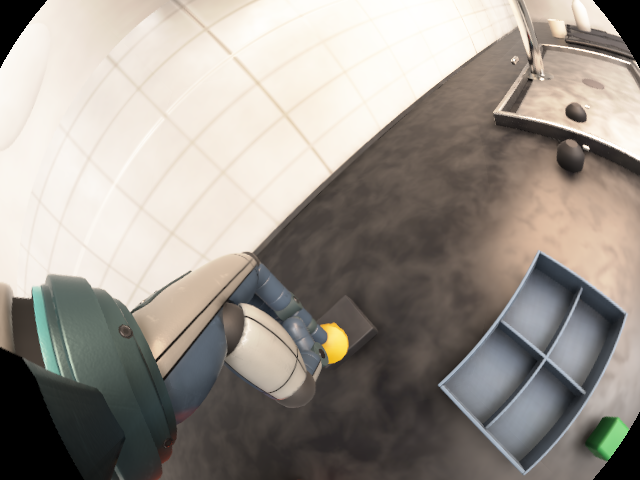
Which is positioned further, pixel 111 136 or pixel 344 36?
pixel 344 36

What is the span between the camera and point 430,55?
1.330ft

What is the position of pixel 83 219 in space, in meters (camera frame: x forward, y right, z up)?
(0.251, -0.472, 0.041)

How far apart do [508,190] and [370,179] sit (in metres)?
0.248

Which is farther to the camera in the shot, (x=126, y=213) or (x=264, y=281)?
(x=126, y=213)

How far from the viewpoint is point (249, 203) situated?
40.9 cm

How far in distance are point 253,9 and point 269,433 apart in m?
0.680

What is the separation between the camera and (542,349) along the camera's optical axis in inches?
3.93

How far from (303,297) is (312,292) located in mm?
17

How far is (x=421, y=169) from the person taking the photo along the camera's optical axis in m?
0.329

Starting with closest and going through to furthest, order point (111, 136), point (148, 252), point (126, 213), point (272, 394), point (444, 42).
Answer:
point (272, 394), point (111, 136), point (126, 213), point (148, 252), point (444, 42)

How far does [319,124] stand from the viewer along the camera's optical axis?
15.59 inches

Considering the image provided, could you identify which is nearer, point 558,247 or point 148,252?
point 558,247

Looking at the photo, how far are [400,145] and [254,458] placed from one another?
600 millimetres

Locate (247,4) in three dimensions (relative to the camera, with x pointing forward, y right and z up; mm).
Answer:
(218, -134, 436)

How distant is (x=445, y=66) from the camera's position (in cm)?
43.8

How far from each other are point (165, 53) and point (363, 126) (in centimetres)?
43.3

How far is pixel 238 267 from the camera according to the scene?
100 mm

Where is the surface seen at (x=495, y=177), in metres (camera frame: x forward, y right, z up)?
(0.229, 0.246, 0.088)

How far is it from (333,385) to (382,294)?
4.76 inches

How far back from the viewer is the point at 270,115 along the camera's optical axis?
350mm

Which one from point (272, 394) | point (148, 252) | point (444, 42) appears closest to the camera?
point (272, 394)

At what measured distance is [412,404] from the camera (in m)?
0.150
